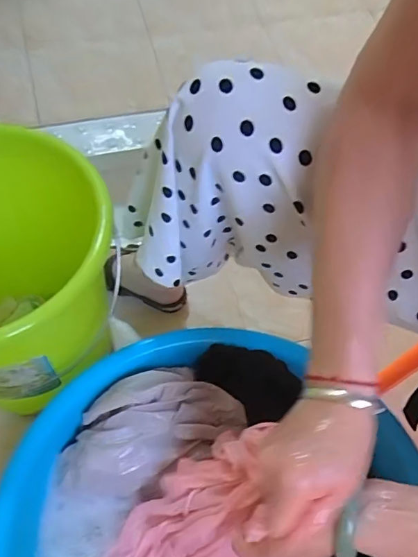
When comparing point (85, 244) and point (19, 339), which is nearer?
point (19, 339)

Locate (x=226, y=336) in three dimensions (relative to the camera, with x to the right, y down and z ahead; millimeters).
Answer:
(23, 82, 601)

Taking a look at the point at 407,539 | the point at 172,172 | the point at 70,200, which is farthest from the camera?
the point at 70,200

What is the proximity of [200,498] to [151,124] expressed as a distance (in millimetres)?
860

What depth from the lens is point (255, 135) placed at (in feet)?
1.29

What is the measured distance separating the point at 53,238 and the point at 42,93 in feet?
2.03

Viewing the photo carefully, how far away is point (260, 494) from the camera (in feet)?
1.25

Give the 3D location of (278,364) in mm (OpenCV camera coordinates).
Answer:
(90, 117, 589)

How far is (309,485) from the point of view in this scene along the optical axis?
0.29m

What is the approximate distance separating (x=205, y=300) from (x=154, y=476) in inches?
14.87

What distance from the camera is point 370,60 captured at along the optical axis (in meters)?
0.34

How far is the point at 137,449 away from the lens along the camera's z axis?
0.51m

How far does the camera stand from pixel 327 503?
0.29m

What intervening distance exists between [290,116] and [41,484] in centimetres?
47.4

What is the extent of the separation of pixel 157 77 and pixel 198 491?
108.7 cm

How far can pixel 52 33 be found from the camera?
130.8cm

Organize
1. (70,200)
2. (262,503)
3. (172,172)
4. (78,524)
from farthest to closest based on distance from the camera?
(70,200)
(78,524)
(172,172)
(262,503)

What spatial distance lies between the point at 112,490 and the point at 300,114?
0.44 m

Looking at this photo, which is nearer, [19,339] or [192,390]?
[19,339]

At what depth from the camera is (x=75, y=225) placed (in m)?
0.70

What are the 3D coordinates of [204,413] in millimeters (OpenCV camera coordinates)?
(-6, 173, 557)

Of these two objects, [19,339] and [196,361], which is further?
[196,361]

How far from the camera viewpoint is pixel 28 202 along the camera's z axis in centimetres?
65.2
